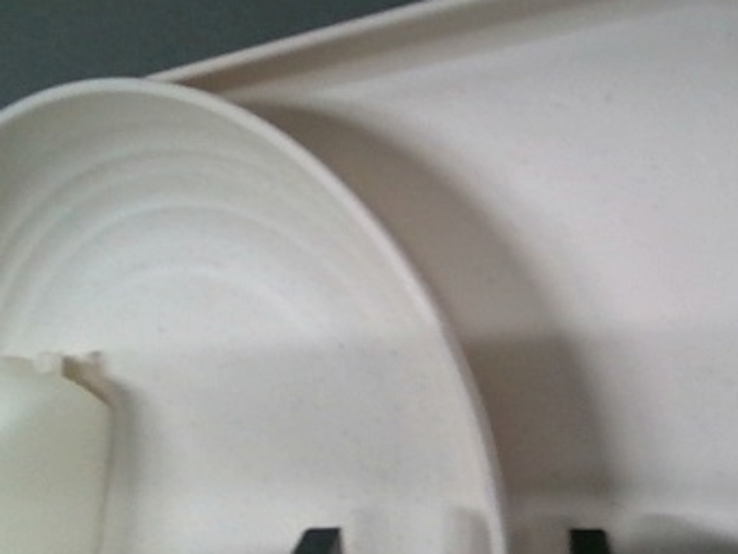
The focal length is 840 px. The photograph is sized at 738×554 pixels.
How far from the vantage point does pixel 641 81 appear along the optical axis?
15.6 centimetres

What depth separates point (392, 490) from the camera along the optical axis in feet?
0.62

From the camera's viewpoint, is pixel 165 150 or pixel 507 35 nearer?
pixel 507 35

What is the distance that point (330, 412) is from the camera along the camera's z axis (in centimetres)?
19.7

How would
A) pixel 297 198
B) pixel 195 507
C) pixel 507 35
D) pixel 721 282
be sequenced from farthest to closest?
pixel 195 507 → pixel 297 198 → pixel 507 35 → pixel 721 282

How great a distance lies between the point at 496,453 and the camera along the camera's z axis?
0.18m

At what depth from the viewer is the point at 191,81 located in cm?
21.0

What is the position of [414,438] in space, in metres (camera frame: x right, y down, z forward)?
(0.010, 0.036, 0.185)

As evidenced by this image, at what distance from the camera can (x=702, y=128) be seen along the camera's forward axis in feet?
0.49

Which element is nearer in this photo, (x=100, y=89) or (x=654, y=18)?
(x=654, y=18)

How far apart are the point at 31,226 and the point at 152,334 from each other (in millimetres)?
45

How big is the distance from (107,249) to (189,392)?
4.3 centimetres

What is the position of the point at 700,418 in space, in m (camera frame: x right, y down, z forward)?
(0.063, 0.027, 0.152)

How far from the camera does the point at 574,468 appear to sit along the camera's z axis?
0.17m

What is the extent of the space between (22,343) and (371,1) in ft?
0.45

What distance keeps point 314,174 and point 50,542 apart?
11.9 centimetres

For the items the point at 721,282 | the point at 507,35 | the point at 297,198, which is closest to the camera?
the point at 721,282

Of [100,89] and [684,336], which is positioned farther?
[100,89]

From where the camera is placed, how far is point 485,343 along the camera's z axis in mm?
177

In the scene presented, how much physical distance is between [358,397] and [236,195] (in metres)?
0.06

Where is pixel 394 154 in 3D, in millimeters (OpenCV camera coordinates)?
(6, -27, 187)

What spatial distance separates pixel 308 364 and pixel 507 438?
5.1cm

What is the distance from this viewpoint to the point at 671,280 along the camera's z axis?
155mm
